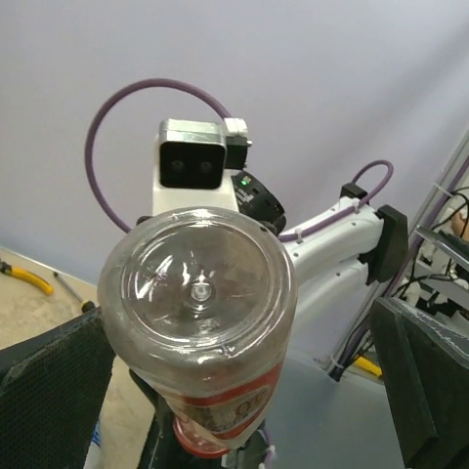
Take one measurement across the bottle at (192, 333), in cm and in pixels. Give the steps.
Physical size ≈ 5.0 cm
Edges: (136, 374), (291, 262)
Size in pixels = √((291 − 136)² + (374 − 262)²) = 191 px
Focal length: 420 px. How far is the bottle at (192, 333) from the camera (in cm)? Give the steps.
Depth = focal length × physical size ÷ size in pixels = 420 × 5.0 ÷ 191 = 11.0 cm
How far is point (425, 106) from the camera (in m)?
0.698
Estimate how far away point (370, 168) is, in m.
0.733
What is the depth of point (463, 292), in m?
0.765
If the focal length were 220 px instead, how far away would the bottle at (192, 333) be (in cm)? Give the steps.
Depth = focal length × physical size ÷ size in pixels = 220 × 5.0 ÷ 191 = 5.8 cm
